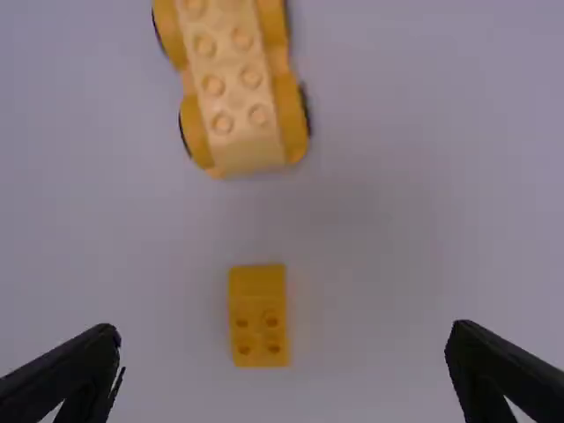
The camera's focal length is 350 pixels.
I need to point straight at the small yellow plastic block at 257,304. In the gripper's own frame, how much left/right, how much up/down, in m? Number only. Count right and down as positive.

(-0.013, 0.040)

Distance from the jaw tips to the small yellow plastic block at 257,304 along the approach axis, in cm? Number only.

6.3

